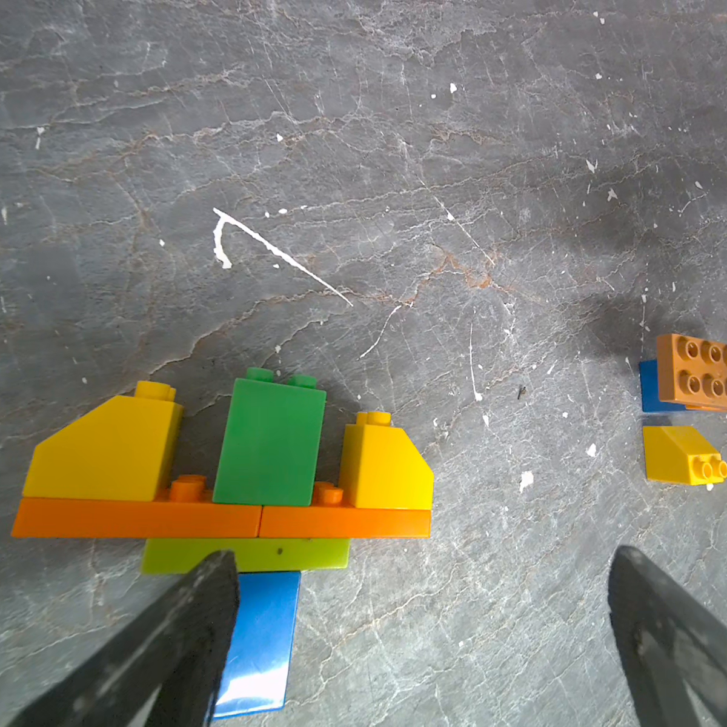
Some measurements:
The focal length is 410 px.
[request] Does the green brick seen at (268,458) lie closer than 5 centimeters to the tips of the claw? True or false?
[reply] False
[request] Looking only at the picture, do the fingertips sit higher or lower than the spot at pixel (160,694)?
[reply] Higher
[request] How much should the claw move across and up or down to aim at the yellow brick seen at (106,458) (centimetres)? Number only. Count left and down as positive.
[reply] 9.2, -0.7
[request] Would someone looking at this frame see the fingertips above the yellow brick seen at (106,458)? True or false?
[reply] False
